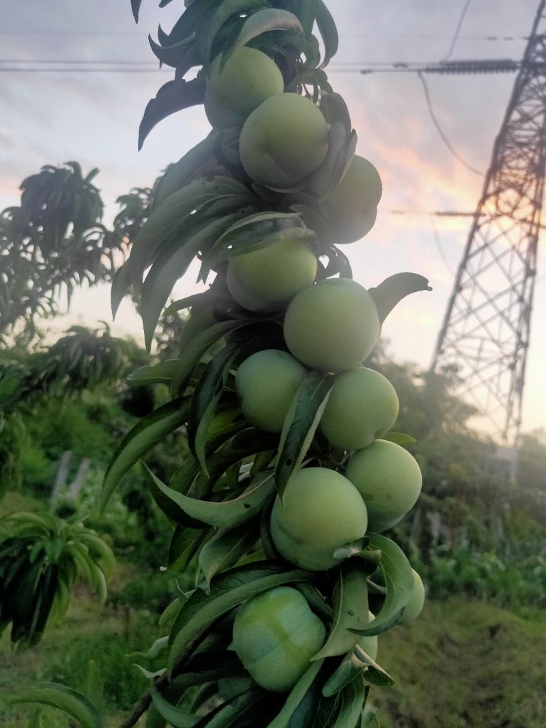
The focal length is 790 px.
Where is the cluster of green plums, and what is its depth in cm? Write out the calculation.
Location: (309, 348)
Opposite edges: (265, 55), (301, 675)
Size in pixels = √((301 - 265)² + (675 - 55)²) = 621 px
True size ≈ 29.4 cm
Depth = focal length · true size / size in pixels = 790 · 29.4 / 621 = 37.4 cm
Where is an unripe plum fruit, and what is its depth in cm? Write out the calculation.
Location: (317, 518)
Opposite edges: (294, 563), (339, 473)
Size in pixels = √((339 - 294)² + (563 - 473)²) = 101 px
True size ≈ 4.5 cm
Depth = focal length · true size / size in pixels = 790 · 4.5 / 101 = 35.2 cm
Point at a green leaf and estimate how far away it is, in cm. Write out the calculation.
Location: (224, 602)
Opposite edges: (170, 640), (282, 565)
Size in pixels = √((282 - 170)² + (640 - 565)²) = 135 px
True size ≈ 6.0 cm
Depth = focal length · true size / size in pixels = 790 · 6.0 / 135 = 35.1 cm
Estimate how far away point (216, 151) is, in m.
0.404
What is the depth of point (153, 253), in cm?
39.0
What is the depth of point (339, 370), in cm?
38.1
